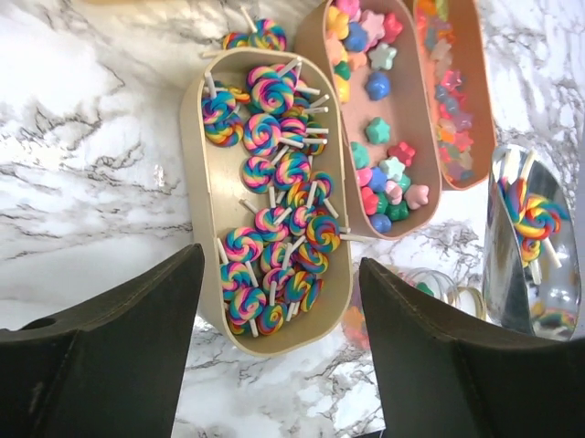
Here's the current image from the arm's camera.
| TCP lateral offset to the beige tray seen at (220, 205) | 0.04 m to the left |
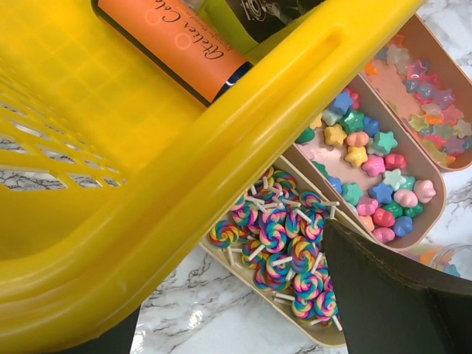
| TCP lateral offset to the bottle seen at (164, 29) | 0.06 m to the left |
